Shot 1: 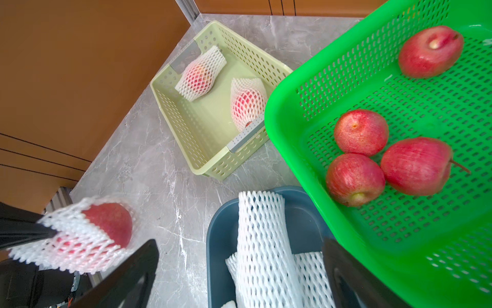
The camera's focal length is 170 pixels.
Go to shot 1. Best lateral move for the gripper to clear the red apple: left.
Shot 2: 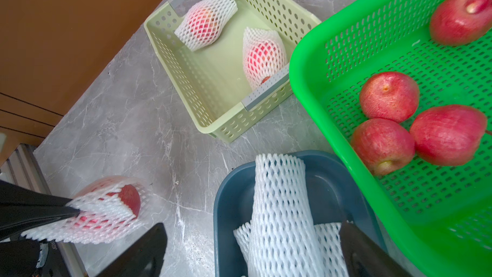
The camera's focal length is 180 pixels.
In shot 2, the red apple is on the right.
